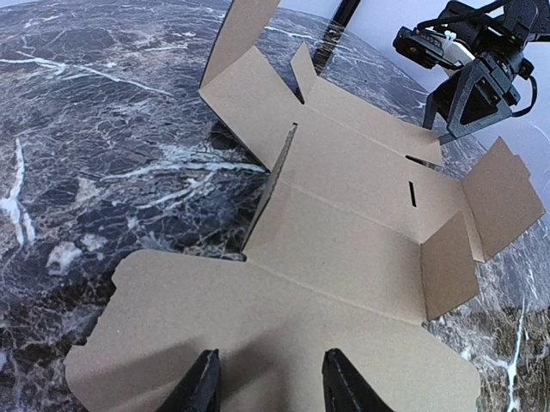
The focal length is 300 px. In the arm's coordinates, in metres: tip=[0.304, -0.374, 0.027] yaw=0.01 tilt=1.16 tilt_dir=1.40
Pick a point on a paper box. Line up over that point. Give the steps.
Paper box: at (365, 239)
Where the gripper would land: (261, 369)
Gap right in the picture ≈ 0.063 m
Gap up in the picture ≈ 0.073 m
Picture right, in the arm's axes = (cos(yaw), sin(yaw)) = (cos(0.01), sin(0.01)) = (1.000, 0.010)
Picture up, in the arm's axes = (-sin(yaw), cos(yaw)) = (-0.010, 1.000)
Move = gap right × picture right + gap up × picture up = 0.063 × (1.000, 0.010) + 0.073 × (-0.010, 1.000) = (0.062, 0.074) m
Target = tip + move = (0.304, -0.374) + (0.062, 0.074) = (0.366, -0.300) m
Distance to move = √(0.062² + 0.074²) = 0.097 m
Lined up to begin with (within 0.02 m)? 0.097 ≥ 0.02, so no
